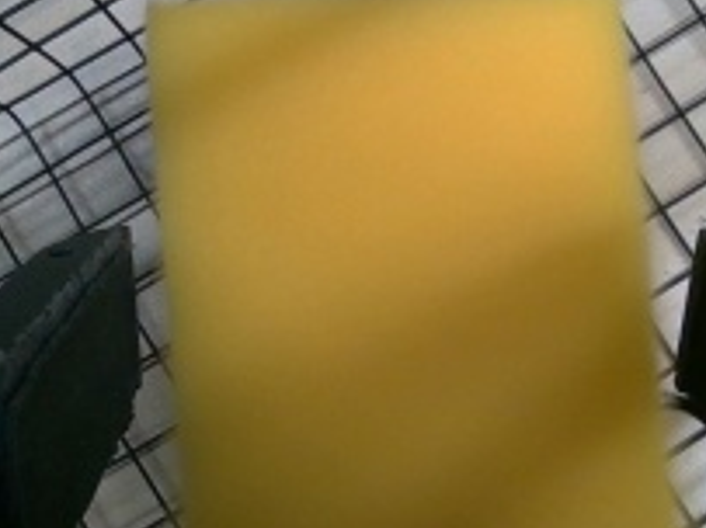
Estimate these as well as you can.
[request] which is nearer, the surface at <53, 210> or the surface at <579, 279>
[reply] Pretty sure it's the surface at <579, 279>.
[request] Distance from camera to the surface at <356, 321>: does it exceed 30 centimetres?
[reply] No.
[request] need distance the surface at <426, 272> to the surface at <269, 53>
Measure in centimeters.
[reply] Close to 3.9 centimetres.
